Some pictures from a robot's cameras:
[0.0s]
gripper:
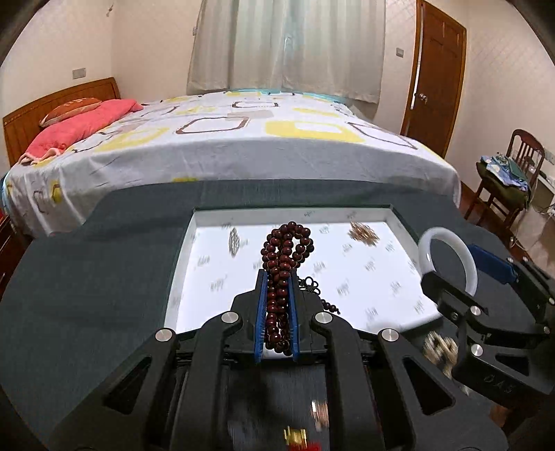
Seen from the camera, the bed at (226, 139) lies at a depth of 46cm.
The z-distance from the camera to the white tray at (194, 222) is 30cm.
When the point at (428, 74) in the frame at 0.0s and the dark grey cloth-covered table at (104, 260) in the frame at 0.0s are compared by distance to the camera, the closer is the dark grey cloth-covered table at (104, 260) in the frame at 0.0s.
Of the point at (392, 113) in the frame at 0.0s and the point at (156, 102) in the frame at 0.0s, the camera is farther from the point at (392, 113) in the frame at 0.0s.
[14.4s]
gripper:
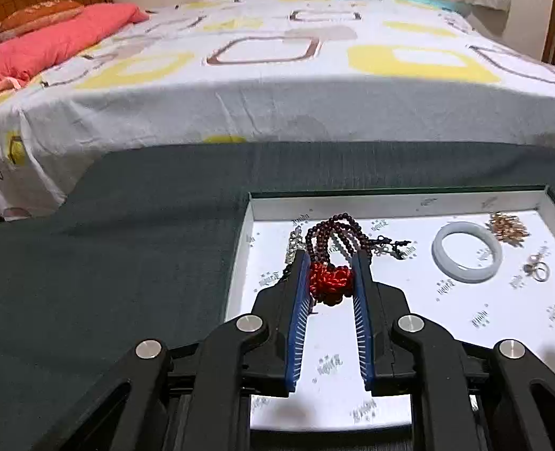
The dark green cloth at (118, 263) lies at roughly 30cm from the camera.
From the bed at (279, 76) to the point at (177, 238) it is 28cm.
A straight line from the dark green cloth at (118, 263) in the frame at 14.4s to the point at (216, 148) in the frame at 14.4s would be 23cm long.
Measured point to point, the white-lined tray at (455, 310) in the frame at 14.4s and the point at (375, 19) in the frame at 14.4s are 92cm apart.
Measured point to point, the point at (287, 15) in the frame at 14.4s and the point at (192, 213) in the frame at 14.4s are 86cm apart.
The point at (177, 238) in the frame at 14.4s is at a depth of 33cm.
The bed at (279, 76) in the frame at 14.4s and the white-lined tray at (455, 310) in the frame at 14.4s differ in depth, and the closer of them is the white-lined tray.
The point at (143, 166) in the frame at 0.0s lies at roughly 45cm from the camera.
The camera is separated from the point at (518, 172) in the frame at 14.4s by 36cm.
